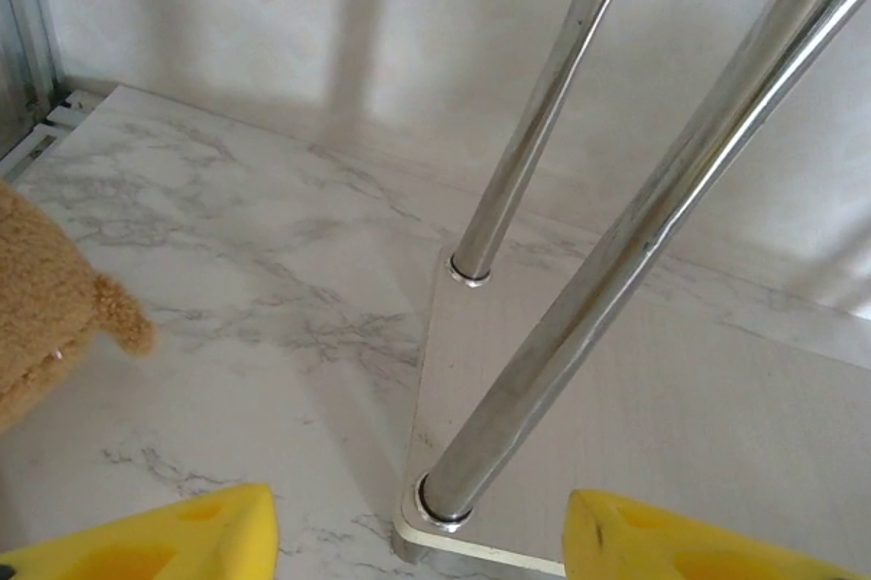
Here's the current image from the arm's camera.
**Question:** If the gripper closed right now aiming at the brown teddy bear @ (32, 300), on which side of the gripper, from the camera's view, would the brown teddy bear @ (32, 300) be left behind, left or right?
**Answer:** left

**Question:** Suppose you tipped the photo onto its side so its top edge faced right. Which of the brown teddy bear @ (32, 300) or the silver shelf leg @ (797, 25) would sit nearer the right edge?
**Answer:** the silver shelf leg

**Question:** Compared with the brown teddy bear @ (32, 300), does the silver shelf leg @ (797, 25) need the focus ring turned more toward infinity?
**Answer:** no

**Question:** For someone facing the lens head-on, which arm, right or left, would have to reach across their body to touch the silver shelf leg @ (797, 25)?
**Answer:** right

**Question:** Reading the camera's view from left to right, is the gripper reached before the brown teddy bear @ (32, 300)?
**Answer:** no

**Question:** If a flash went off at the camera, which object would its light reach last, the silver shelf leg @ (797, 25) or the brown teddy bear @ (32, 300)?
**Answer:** the brown teddy bear

